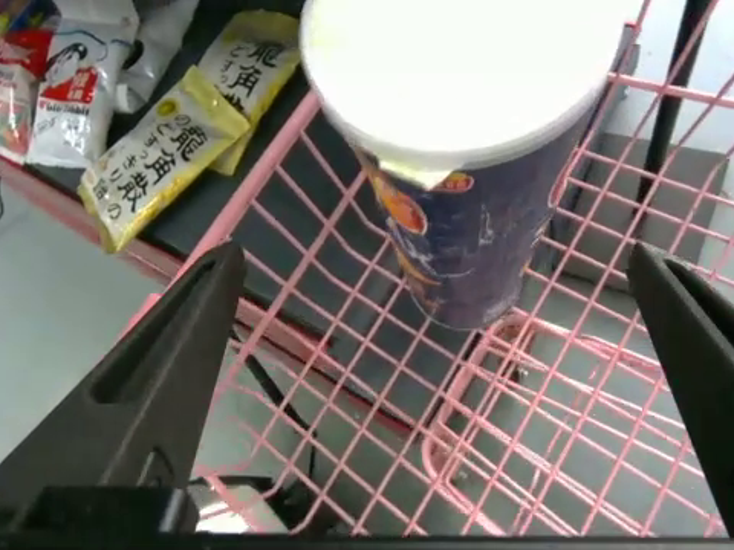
Who is nearer to the camera, the spot at column 179, row 98 or the spot at column 727, row 40?
(A) the spot at column 727, row 40
(B) the spot at column 179, row 98
=> (B)
Who is nearer to the camera, the spot at column 384, row 124 or the spot at column 71, row 275?
(A) the spot at column 71, row 275
(B) the spot at column 384, row 124
=> (B)
Who is nearer to the camera, the spot at column 545, row 112 or the spot at column 210, row 153?
(A) the spot at column 545, row 112
(B) the spot at column 210, row 153
=> (A)
Please tell me the depth of the spot at column 435, row 142 as seen from the camera.
(A) 10.1 centimeters
(B) 5.2 centimeters
(C) 19.6 centimeters
=> (A)
how far between the spot at column 179, row 98 and the spot at column 384, row 124
(A) 29.1 centimeters
(B) 53.7 centimeters
=> (B)
Calculate the distance from the spot at column 71, row 275 to the spot at column 210, row 153.
(A) 199.9 centimeters
(B) 98.9 centimeters
=> (B)
Tell me how far it is between the spot at column 435, row 142 and the spot at column 545, row 112.
(A) 1.1 centimeters
(B) 2.2 centimeters
=> (B)
